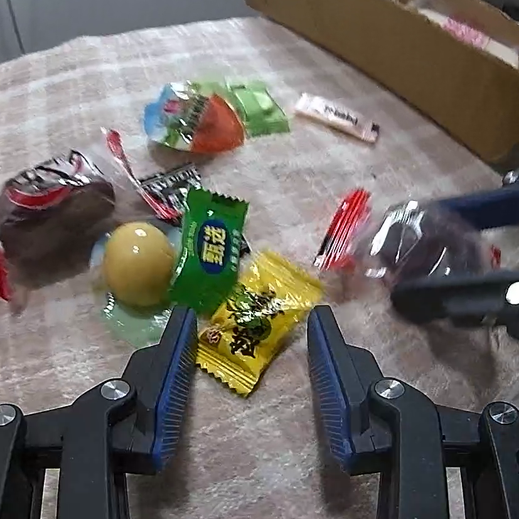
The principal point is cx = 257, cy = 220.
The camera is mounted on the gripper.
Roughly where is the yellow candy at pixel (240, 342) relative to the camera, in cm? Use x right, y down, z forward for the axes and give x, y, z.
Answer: (-0.4, 3.9, 11.6)
